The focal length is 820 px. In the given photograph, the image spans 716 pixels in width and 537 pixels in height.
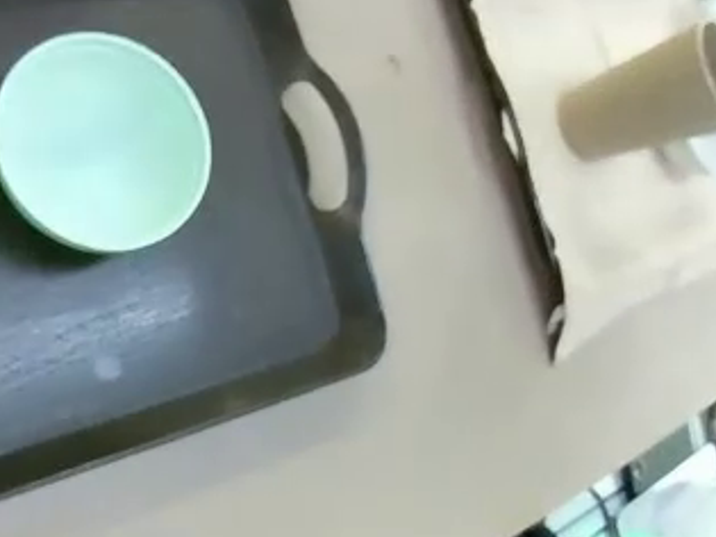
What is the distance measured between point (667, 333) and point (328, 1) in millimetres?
439

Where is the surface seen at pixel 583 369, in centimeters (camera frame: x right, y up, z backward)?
(18.8, -8.0, -66.6)

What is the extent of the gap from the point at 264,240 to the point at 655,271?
401 mm

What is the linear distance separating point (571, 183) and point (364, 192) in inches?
9.84

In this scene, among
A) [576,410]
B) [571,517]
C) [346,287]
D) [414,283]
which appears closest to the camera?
[346,287]

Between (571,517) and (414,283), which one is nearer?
(414,283)

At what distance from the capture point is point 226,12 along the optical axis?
0.511 m

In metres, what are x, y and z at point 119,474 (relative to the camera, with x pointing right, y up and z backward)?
(-0.126, -0.109, -0.417)

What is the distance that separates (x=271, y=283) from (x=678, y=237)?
0.453 meters

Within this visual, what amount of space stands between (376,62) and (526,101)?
14.9cm

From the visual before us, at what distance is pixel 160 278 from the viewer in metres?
0.449

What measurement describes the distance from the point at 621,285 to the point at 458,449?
0.229 metres

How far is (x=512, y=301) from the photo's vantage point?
0.626 metres

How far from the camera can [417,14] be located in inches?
24.57

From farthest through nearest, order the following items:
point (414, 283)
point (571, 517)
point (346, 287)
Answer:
point (571, 517)
point (414, 283)
point (346, 287)

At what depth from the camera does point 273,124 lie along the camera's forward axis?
515 millimetres

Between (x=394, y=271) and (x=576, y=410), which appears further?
(x=576, y=410)

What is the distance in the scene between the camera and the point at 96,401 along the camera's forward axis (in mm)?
414

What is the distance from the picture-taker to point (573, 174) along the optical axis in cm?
69.0

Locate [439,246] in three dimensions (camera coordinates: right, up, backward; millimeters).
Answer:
(59, 16, -588)

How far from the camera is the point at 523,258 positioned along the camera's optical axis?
643 millimetres

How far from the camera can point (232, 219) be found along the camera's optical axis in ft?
1.591

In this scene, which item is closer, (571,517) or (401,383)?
(401,383)
